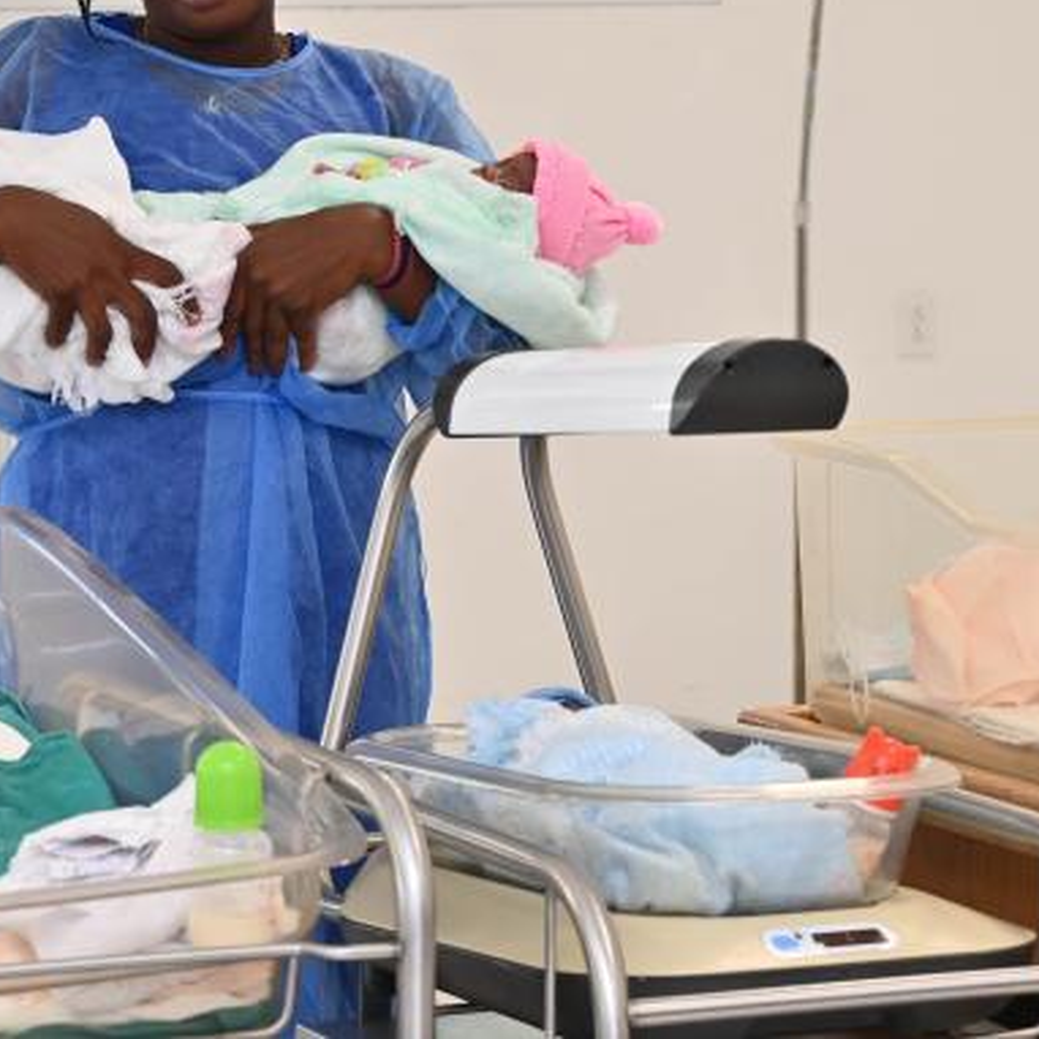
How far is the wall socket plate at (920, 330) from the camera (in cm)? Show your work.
Opposite edges: (917, 290), (917, 362)
Actual size ≈ 10.5 cm
Size in the image = 362 - 290 = 72 px
Focal length ≈ 5240 px
Distance from the camera = focal length * actual size / size in the image = 5240 * 10.5 / 72 = 764.2 cm
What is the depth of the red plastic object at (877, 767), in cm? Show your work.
Opposite edges: (897, 738), (867, 808)
Actual size ≈ 5.1 cm
Size in the image = sqrt((897 - 867)^2 + (808 - 738)^2) = 76 px
Distance from the camera = focal length * actual size / size in the image = 5240 * 5.1 / 76 = 351.6 cm
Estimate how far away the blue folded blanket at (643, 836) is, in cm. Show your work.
Opposite edges: (466, 756), (854, 847)
Actual size ≈ 25.9 cm
Size in the image = sqrt((854 - 466)^2 + (847 - 756)^2) = 399 px
Distance from the camera = focal length * actual size / size in the image = 5240 * 25.9 / 399 = 340.1 cm
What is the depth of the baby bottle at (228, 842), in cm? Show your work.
Opposite edges: (237, 740), (237, 946)
Actual size ≈ 13.1 cm
Size in the image = 946 - 740 = 206 px
Distance from the camera = focal length * actual size / size in the image = 5240 * 13.1 / 206 = 333.2 cm
